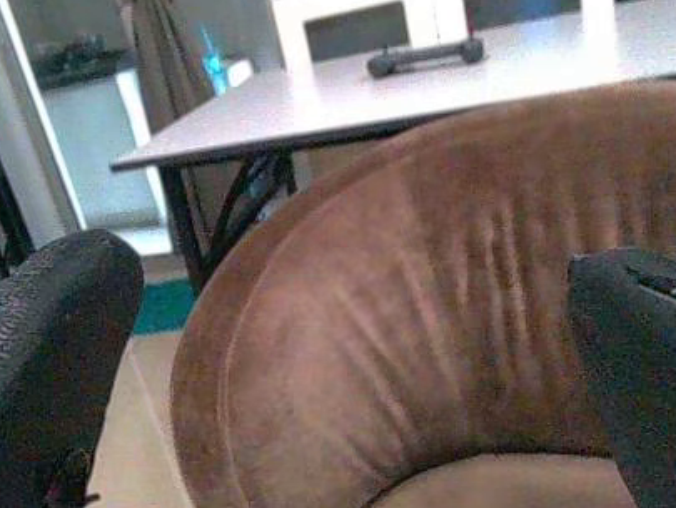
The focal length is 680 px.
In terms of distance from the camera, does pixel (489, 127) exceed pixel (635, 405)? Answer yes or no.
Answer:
Yes
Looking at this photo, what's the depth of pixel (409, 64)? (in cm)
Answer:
Approx. 115.0cm
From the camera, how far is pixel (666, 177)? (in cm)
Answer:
Approx. 68.4cm
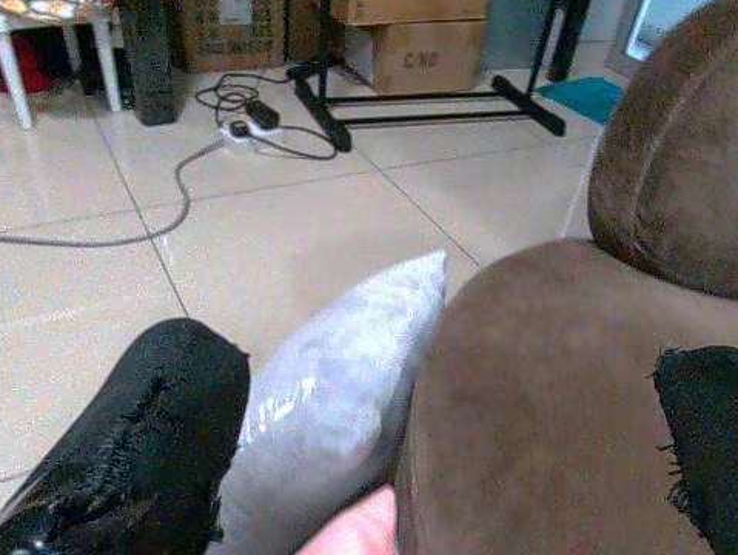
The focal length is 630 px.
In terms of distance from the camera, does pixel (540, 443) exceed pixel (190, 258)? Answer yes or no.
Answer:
No
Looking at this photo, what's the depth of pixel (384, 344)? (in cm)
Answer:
Approx. 52.4cm
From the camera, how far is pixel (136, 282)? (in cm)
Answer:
Approx. 110.0cm
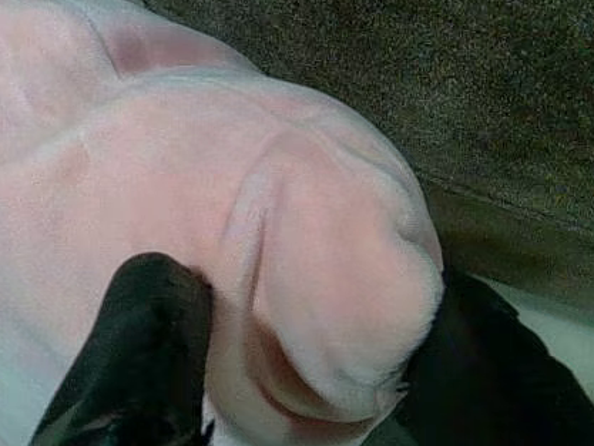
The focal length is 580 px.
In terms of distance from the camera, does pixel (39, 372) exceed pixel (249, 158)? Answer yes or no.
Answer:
Yes
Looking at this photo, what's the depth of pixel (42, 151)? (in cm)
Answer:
Approx. 12.6cm
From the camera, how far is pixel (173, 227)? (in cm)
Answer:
Approx. 10.4cm
